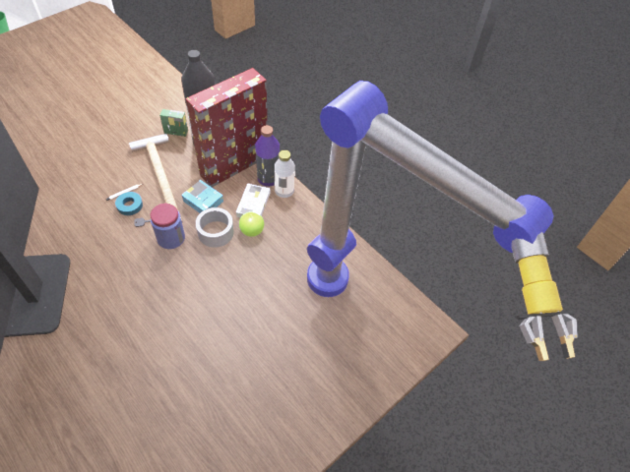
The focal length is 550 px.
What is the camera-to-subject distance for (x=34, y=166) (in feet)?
5.152

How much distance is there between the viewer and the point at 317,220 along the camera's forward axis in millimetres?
1506

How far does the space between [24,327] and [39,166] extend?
52.0 cm

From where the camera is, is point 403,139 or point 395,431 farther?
point 395,431

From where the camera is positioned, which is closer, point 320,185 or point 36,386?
point 36,386

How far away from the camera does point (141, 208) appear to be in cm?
149.9

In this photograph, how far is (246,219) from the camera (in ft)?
4.669

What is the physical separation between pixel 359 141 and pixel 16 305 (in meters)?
0.924

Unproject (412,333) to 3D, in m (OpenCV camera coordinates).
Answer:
(0.235, 0.235, 1.322)

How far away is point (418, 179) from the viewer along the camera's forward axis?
2.551 m

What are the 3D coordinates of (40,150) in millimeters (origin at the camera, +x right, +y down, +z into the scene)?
(-801, -249, 1606)

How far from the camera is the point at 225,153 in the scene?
1.496 meters

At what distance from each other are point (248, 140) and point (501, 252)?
1.314 m

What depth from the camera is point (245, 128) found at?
147.8 centimetres

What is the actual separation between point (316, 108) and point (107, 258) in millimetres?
1650

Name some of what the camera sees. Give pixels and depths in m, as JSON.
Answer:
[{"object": "jar", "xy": [167, 225], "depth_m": 1.348}, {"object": "box", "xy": [227, 125], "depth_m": 1.424}]

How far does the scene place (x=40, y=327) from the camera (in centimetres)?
127.6

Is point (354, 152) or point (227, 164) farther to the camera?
point (227, 164)
